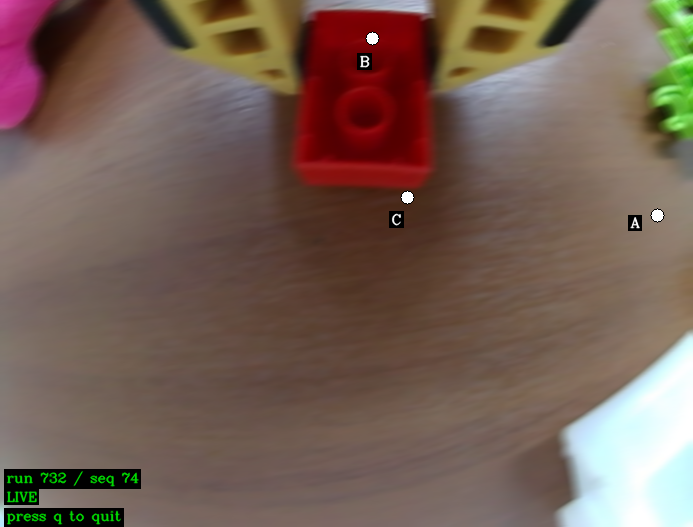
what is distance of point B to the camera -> 3.1 inches.
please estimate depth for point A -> The camera is 3.9 inches from point A.
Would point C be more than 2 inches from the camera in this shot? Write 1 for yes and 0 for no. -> 1
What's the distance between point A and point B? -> Approximately 4.7 inches.
